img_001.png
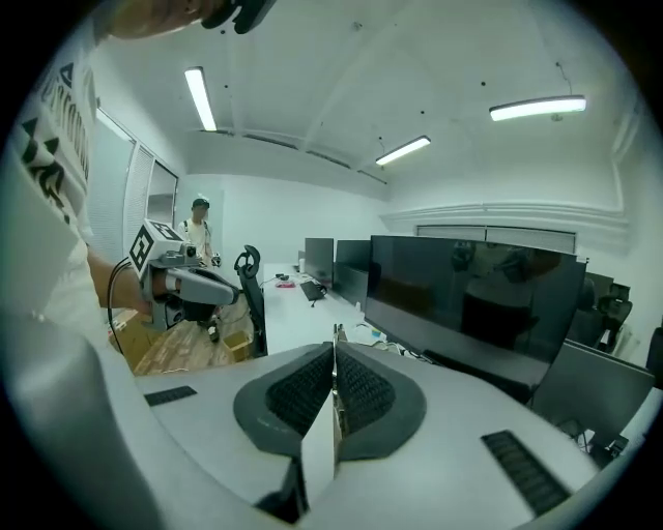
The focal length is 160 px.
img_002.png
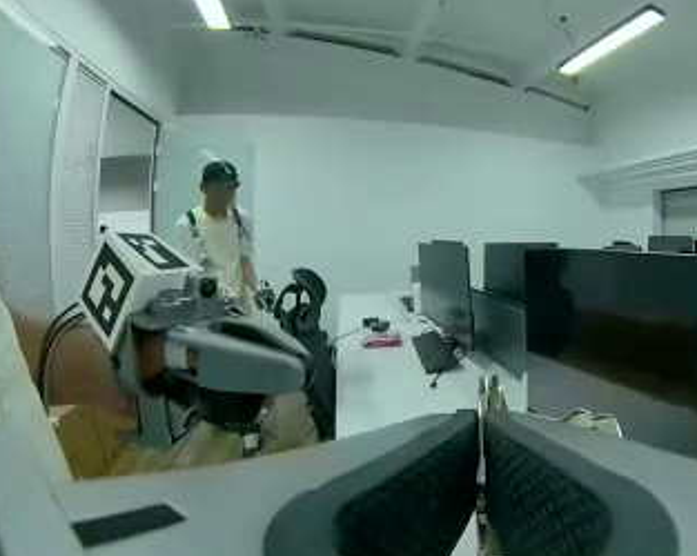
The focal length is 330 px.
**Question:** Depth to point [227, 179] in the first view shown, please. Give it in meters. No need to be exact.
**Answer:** About 2.5 metres

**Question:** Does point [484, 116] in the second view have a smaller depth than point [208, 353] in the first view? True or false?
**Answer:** False

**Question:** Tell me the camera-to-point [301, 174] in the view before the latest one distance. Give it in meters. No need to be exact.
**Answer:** About 3.2 metres

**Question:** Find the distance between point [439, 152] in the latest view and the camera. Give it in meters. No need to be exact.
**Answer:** About 3.4 metres

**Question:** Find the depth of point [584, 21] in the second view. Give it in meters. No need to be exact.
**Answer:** About 2.1 metres

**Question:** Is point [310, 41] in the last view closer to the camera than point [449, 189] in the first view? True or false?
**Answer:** False

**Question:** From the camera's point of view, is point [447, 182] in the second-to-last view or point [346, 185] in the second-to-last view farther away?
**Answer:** Point [346, 185] in the second-to-last view

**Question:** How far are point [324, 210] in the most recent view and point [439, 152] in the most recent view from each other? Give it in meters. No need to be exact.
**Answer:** About 1.4 metres

